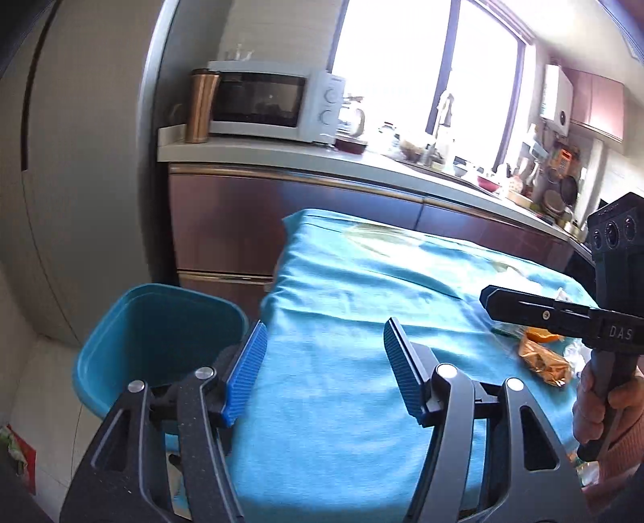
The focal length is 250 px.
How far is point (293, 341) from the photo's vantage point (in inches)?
7.79

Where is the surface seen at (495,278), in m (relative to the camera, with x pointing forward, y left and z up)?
(0.389, -0.323, -0.034)

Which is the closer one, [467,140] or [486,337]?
[486,337]

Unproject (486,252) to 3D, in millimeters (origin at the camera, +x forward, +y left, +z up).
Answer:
(453, -349, 17)

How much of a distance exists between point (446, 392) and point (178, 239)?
0.701 meters

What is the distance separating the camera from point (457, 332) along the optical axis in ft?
0.813

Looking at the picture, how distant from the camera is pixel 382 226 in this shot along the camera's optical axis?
0.441m

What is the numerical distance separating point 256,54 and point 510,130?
1.771 metres

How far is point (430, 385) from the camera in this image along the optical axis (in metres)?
0.068

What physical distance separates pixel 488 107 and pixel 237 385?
1949 mm

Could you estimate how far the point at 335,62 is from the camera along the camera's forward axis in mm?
947

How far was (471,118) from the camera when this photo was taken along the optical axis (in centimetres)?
122.3

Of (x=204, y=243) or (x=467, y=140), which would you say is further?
(x=467, y=140)

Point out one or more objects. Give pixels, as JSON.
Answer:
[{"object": "crinkled gold-orange wrapper", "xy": [543, 360]}, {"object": "orange scrap", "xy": [539, 334]}]

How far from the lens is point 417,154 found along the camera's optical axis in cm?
107.0

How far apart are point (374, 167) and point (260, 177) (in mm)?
290

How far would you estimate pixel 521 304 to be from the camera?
0.111m

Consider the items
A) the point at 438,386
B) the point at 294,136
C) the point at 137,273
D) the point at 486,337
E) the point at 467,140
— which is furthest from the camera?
the point at 467,140
